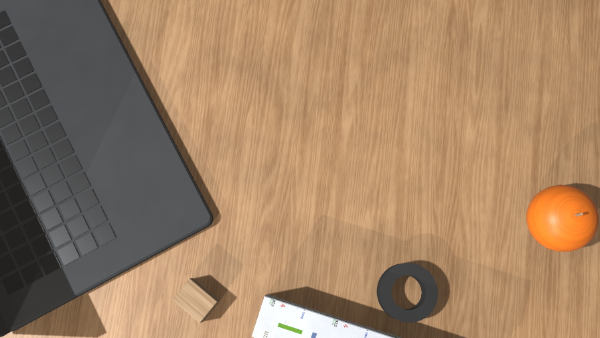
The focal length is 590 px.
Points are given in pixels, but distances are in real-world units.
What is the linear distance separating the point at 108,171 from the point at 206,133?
0.102 m

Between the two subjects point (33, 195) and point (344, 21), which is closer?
point (33, 195)

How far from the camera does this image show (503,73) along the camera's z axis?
2.017ft

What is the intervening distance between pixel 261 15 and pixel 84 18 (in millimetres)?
180

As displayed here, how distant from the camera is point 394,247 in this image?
1.908 ft

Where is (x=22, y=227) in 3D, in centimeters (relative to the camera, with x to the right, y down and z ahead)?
(-26.6, 5.6, 56.9)

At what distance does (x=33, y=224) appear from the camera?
0.568m

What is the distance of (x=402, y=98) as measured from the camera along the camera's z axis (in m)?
0.609

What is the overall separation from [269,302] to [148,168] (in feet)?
0.587

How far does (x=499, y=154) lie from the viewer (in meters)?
0.599

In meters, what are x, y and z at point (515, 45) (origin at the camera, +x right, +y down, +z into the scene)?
(0.225, -0.129, 0.620)

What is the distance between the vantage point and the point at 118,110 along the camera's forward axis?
590 mm

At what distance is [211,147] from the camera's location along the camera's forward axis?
0.597 metres

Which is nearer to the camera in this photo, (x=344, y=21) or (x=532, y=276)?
(x=532, y=276)

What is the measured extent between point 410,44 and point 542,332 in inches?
12.31

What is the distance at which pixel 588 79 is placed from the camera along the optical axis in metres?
0.615

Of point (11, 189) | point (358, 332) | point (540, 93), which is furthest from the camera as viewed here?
point (540, 93)
